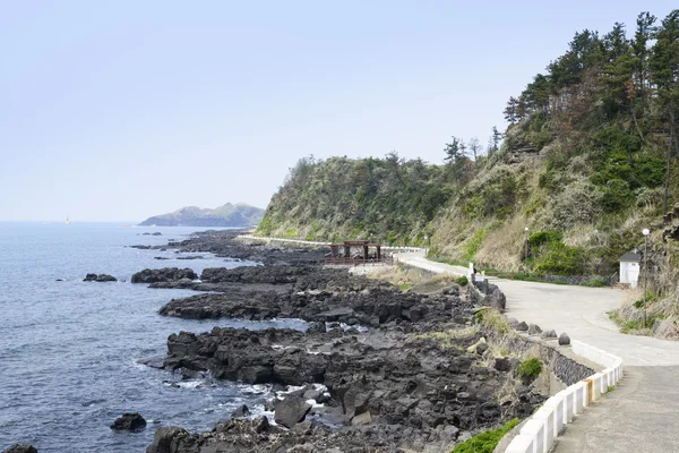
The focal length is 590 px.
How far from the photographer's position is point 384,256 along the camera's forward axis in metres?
78.4

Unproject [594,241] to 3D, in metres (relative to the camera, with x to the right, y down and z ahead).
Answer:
(18.71, 1.12, 42.97)

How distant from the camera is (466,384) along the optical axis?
69.7ft

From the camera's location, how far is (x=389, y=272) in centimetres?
5931

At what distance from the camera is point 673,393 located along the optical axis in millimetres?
14102

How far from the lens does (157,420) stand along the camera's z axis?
21891mm

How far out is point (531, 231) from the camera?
48.9 m

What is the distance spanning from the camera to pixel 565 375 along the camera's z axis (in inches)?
706

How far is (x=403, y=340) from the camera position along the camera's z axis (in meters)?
32.3

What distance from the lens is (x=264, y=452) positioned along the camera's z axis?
54.3ft

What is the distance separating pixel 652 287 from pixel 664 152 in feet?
83.9

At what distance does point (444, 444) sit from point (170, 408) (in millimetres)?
12038

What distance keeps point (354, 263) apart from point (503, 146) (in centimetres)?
2237

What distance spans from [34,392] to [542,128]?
5261 centimetres

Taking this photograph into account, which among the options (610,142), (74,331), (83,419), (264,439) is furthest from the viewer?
(610,142)

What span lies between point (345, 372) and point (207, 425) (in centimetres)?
618

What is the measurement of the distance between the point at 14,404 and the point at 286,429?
13158 millimetres

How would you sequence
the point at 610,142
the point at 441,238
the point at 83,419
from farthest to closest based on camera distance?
1. the point at 441,238
2. the point at 610,142
3. the point at 83,419

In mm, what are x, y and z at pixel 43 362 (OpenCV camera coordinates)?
(-16331, 7526, 32344)

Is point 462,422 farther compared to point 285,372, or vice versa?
point 285,372

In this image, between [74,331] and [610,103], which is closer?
[74,331]

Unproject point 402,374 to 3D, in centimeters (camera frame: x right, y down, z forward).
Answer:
(250, 587, 2331)
